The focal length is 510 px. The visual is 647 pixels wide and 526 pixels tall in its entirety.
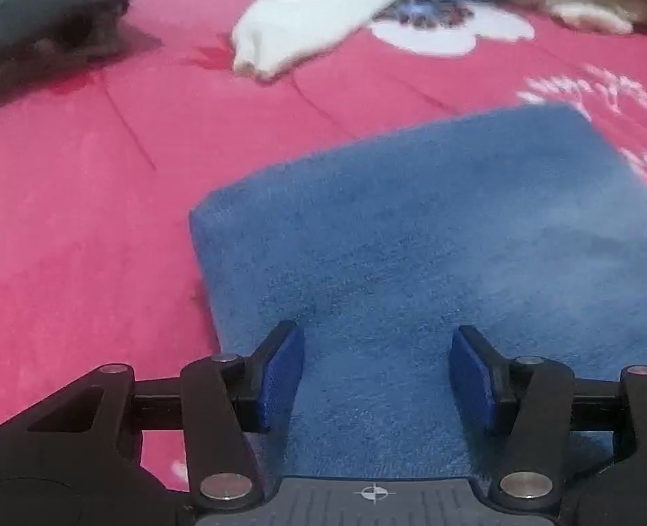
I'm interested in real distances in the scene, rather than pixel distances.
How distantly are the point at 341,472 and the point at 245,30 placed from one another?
40.5 centimetres

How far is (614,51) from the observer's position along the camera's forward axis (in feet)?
1.409

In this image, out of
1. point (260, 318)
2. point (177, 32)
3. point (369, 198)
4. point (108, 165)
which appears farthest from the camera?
point (177, 32)

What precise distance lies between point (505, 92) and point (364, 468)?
31.9 centimetres

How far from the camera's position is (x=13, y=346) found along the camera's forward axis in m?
0.208

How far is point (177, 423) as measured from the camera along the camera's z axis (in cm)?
9.6

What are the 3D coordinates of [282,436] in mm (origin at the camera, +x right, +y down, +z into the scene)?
(-13, 50, 142)

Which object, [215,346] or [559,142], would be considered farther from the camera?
[559,142]

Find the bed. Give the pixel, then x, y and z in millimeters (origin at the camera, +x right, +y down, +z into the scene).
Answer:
(36,195), at (-185, -39, 287)

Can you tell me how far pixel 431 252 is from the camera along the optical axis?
0.189 meters

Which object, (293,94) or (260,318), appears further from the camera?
(293,94)

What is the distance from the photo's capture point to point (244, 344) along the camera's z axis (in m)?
0.159

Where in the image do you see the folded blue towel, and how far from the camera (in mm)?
(443, 236), 195 mm

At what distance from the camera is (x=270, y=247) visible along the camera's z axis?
185mm

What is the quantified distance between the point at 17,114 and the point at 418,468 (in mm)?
411

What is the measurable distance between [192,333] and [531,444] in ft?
0.560

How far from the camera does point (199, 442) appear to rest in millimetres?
76

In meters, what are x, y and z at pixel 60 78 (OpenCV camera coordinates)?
(-0.247, -0.162, 0.403)

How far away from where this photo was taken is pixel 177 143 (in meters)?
0.320
